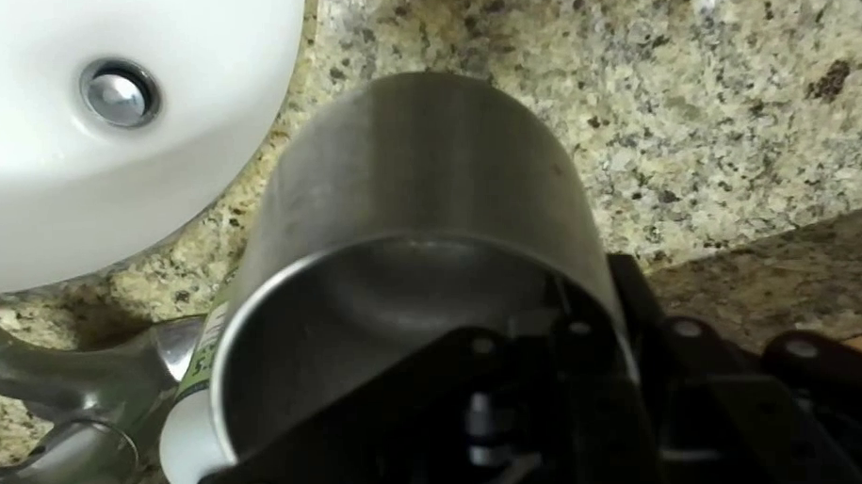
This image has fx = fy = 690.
(1) I'd like to know the width of the round metal drain at column 120, row 93.
Solution: Around 0.037 m across.
(2) What distance is there between the round metal drain at column 120, row 93 and the faucet at column 103, row 390?
Solution: Best guess: 0.150 m.
